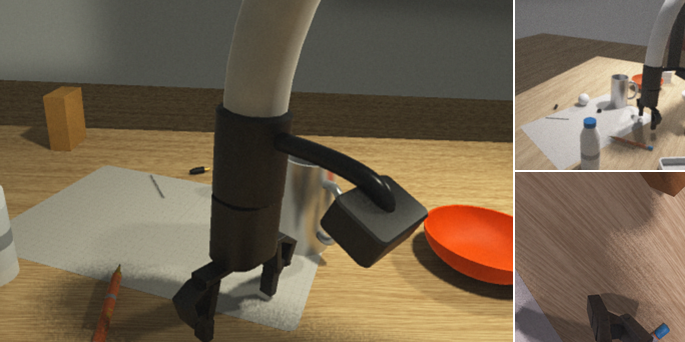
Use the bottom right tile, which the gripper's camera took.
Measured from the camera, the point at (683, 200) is 17 centimetres away.
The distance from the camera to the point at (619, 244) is 17 centimetres.
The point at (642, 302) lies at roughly 20 centimetres from the camera.
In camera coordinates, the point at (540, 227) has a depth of 15 centimetres.
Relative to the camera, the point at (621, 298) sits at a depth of 19 centimetres.
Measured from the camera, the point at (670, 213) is 17 centimetres away.
